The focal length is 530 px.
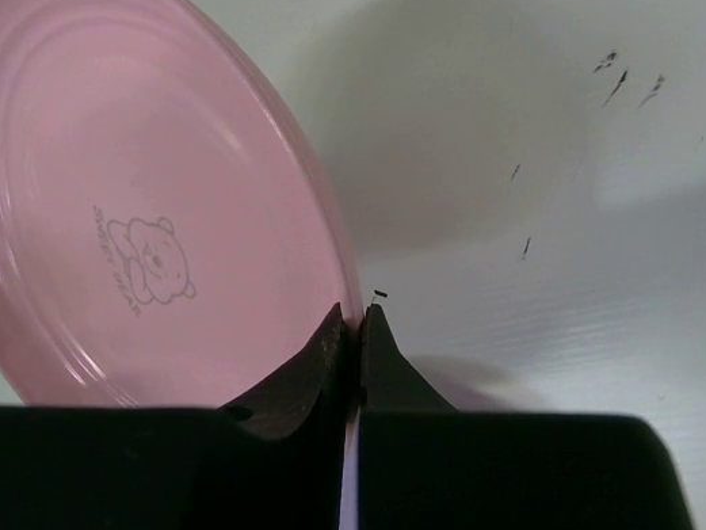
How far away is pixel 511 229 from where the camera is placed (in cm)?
25.0

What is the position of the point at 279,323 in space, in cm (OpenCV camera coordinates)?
(-2.3, 1.8, 17.0)

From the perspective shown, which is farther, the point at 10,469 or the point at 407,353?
the point at 407,353

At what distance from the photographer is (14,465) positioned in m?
0.033

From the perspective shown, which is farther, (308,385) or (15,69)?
(15,69)

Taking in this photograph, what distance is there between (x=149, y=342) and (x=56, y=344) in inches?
2.31

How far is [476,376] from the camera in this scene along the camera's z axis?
0.899 feet

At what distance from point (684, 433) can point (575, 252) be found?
0.296 ft

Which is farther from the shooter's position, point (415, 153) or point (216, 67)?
point (415, 153)

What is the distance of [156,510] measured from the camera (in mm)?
31

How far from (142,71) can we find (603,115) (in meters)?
0.179

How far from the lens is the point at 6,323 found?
0.235m

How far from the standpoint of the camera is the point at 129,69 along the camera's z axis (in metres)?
0.155

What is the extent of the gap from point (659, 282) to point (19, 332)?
276mm

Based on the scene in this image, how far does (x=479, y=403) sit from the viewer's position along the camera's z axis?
27.7 cm

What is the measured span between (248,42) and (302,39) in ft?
0.135

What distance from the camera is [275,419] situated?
0.239 feet

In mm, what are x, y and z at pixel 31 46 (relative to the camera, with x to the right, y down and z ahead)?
(-100, -68, 167)

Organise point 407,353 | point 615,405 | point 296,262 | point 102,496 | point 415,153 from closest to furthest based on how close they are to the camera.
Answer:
point 102,496, point 296,262, point 615,405, point 415,153, point 407,353

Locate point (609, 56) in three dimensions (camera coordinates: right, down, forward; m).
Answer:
(0.107, -0.087, 0.213)

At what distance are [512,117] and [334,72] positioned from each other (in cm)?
10.4

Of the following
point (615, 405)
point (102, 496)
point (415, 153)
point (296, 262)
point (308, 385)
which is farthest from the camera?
point (415, 153)

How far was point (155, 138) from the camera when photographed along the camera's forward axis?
0.164 m
